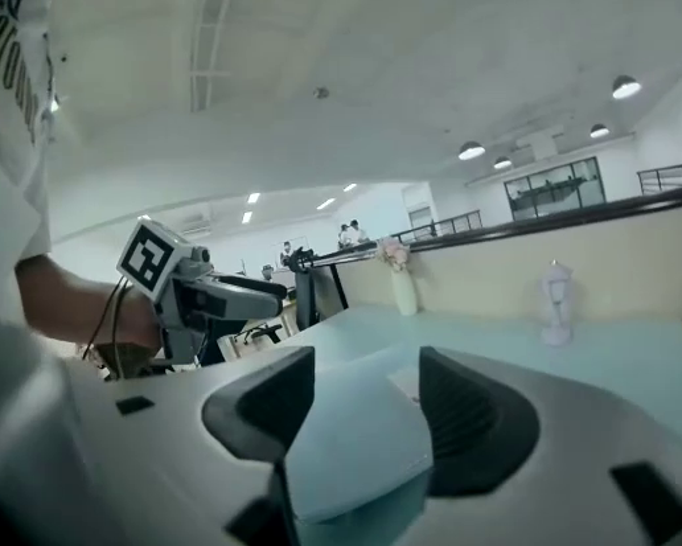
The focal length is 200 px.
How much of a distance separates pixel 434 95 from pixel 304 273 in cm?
394.3

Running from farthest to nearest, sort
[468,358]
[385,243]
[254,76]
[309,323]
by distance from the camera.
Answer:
1. [254,76]
2. [309,323]
3. [385,243]
4. [468,358]

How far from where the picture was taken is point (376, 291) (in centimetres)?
95.5

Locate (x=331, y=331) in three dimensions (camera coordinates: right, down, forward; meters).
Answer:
(-0.044, 0.248, 0.846)

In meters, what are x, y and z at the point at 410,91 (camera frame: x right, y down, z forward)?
(1.118, -3.107, 2.454)

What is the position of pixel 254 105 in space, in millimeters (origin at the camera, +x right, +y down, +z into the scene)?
(-1343, -2361, 2211)

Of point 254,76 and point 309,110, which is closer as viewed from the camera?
point 254,76

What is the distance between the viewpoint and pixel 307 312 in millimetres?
1222

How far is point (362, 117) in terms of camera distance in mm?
3048

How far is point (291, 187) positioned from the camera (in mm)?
2802

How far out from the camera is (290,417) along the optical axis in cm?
8.2

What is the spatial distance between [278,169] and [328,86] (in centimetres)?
151.3

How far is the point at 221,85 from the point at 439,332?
3.417m

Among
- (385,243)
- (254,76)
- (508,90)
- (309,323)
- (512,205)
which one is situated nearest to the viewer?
(385,243)

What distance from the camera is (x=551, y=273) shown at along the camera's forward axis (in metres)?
0.273

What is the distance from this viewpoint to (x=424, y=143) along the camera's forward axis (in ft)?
12.797

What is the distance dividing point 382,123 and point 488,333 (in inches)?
168.02

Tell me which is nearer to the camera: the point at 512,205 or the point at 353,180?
the point at 353,180

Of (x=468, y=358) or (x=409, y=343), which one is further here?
(x=409, y=343)

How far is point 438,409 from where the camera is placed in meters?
0.071

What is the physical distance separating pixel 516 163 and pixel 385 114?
452.0 centimetres

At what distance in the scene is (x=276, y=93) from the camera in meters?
2.211

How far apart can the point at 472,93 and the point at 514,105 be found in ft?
4.655
